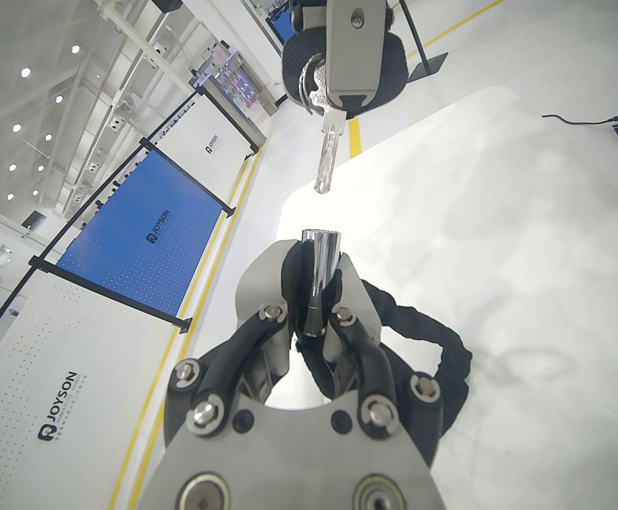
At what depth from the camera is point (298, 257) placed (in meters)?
0.106

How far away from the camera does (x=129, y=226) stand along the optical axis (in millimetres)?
1974

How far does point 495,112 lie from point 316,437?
1.992ft

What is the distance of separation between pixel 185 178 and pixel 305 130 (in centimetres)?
159.2

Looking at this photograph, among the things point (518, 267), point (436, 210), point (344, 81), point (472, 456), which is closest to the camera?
point (344, 81)

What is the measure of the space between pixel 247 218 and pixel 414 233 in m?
2.328

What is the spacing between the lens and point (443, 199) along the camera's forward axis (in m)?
0.391

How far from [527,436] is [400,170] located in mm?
467

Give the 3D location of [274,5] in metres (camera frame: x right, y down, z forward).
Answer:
(-0.382, -4.596, 3.860)

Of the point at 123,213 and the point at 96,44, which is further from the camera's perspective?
the point at 96,44

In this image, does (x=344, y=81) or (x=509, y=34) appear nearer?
(x=344, y=81)

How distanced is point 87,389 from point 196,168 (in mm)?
2373

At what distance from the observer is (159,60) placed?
4173 millimetres

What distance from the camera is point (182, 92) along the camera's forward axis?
4.668 m

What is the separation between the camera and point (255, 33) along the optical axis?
3.646 m

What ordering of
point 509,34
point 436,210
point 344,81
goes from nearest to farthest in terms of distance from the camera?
point 344,81, point 436,210, point 509,34

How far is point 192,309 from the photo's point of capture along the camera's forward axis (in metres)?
2.227

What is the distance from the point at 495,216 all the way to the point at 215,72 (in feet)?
17.499

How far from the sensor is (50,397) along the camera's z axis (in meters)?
1.407

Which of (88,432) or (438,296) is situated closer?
(438,296)

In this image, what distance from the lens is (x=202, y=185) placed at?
2725mm

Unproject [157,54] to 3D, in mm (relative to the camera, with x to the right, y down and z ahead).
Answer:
(-2656, -3934, 4117)

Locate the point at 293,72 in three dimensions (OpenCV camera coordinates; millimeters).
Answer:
(-1, -90, 108)
